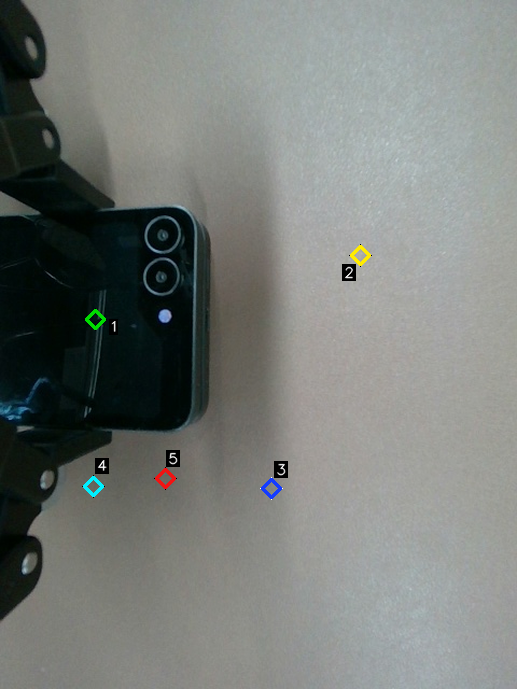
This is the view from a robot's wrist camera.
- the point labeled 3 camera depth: 165 millimetres.
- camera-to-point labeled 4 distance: 176 millimetres.
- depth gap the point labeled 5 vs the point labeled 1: 38 millimetres.
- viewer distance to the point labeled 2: 152 millimetres.
